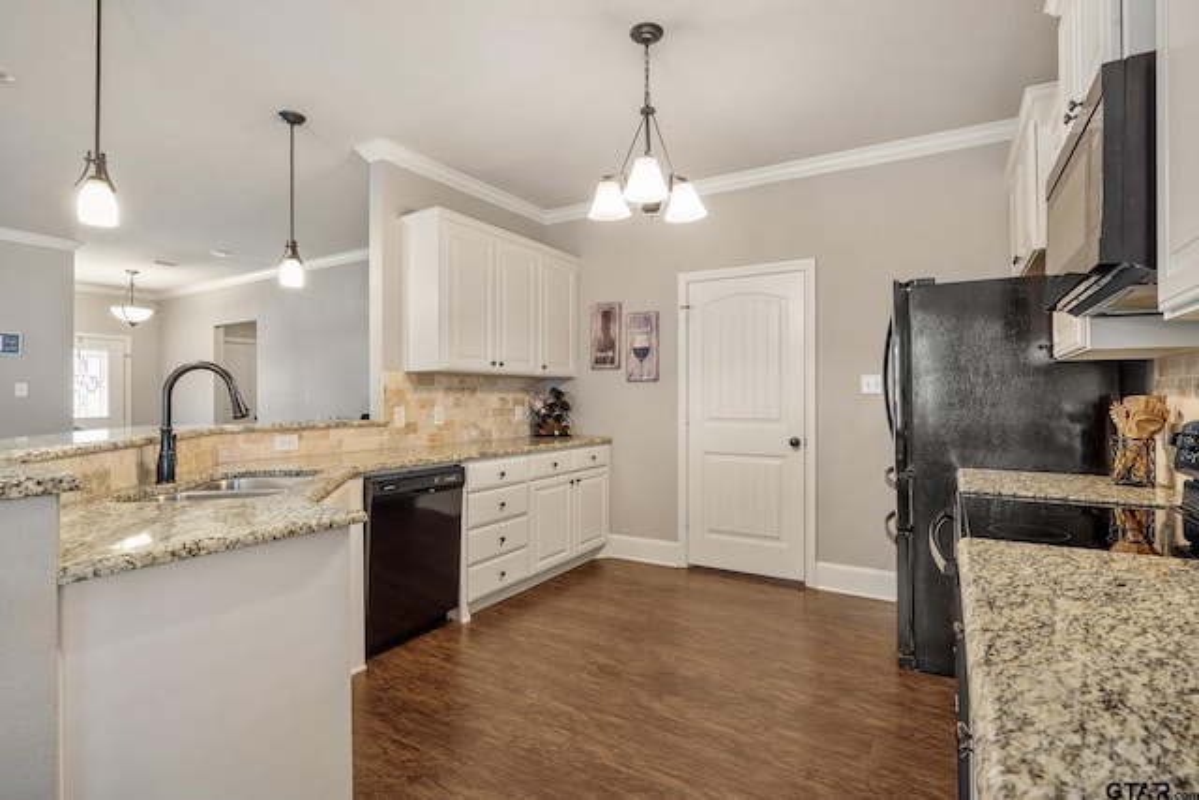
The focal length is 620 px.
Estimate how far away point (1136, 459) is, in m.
1.983
